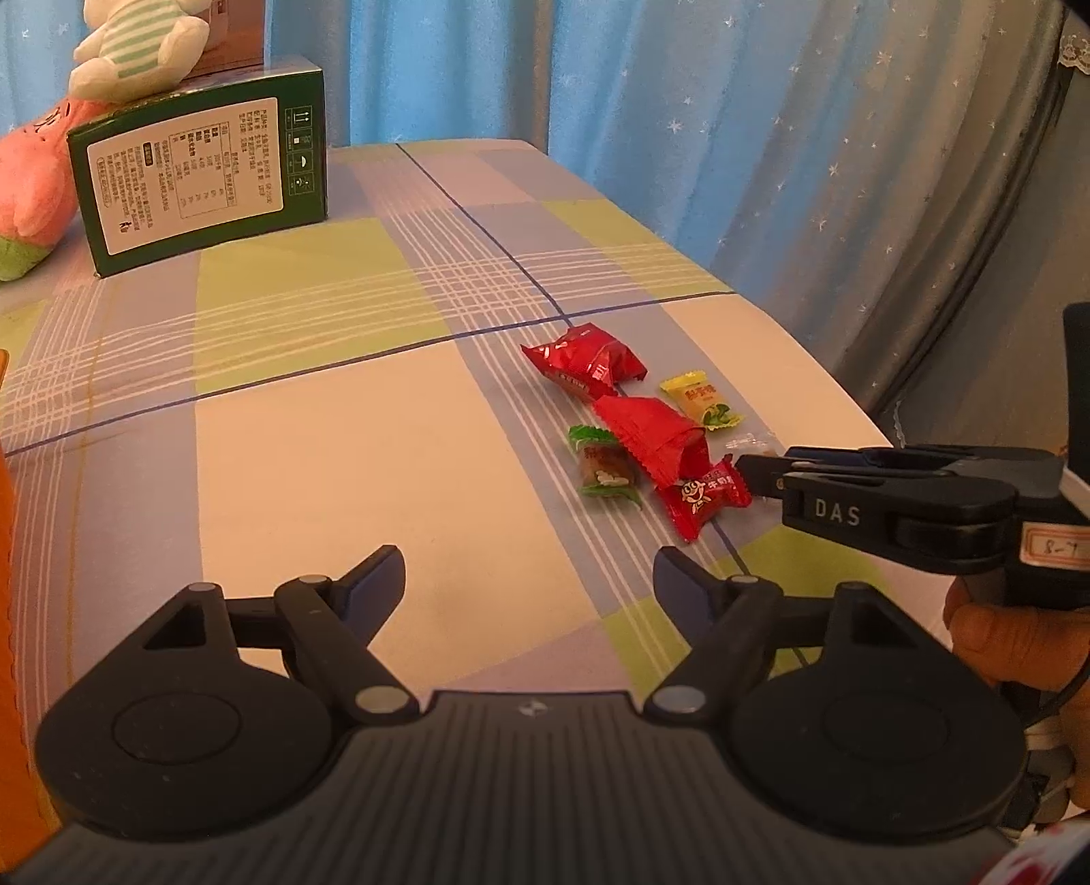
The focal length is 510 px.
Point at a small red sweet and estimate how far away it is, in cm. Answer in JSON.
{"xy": [667, 444], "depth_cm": 20.6}
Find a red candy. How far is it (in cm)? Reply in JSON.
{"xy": [584, 361], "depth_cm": 23.8}
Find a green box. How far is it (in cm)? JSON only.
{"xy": [221, 158], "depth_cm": 27.8}
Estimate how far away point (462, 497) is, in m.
0.212
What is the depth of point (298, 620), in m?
0.078
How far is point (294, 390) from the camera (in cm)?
23.7
